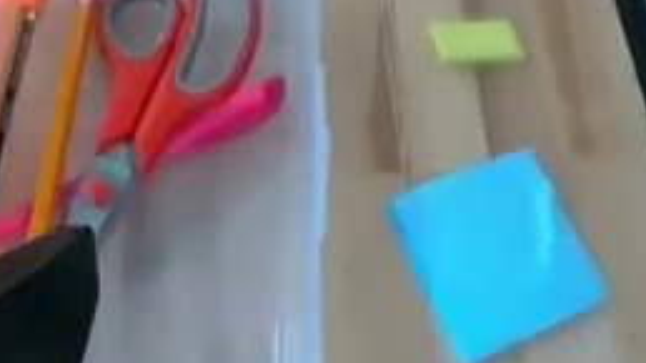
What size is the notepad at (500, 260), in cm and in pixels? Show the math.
Physical size ≈ 7.9 cm
Edge pixels: (456, 170), (536, 334)
Size in the image = √((536 - 456)² + (334 - 170)²) = 182 px
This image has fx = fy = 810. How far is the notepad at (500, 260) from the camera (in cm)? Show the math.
Depth = focal length × physical size / size in the image = 810 × 7.9 / 182 = 35.2 cm
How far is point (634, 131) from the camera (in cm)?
41.2
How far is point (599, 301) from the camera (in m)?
0.354
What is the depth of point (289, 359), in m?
0.313
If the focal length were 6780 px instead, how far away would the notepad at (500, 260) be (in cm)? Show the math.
Depth = focal length × physical size / size in the image = 6780 × 7.9 / 182 = 294.3 cm
